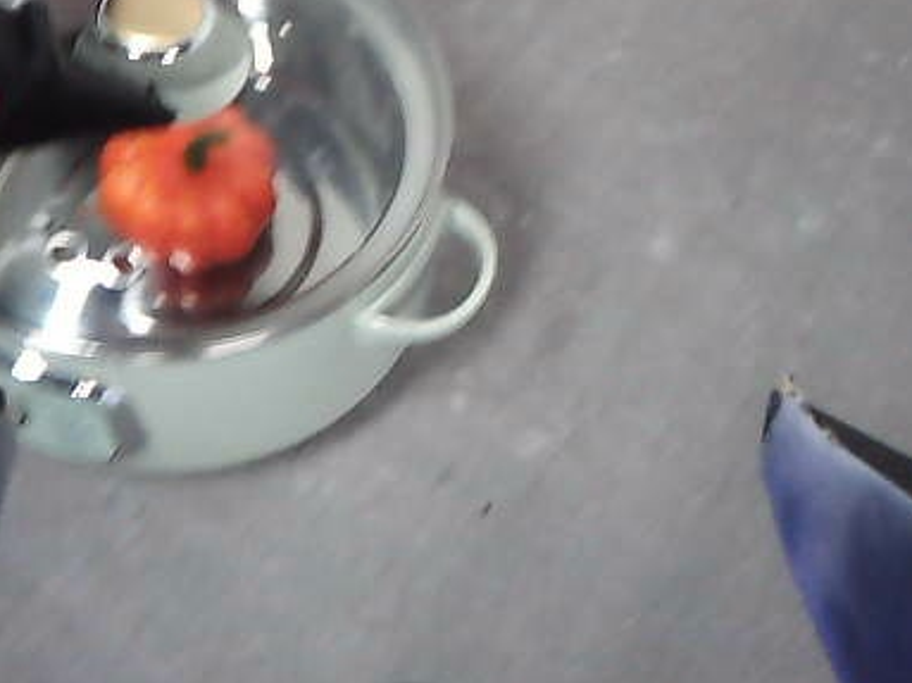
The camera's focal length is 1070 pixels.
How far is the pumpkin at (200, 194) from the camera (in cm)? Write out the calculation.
True size ≈ 7.8 cm
Endpoints: (102, 217), (274, 177)
Size in the image = √((274 − 102)² + (217 − 177)²) = 177 px
Depth = focal length × true size / size in the image = 1070 × 7.8 / 177 = 47.2 cm
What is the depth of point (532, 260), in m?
0.584
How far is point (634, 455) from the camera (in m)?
0.527
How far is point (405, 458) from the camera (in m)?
0.518
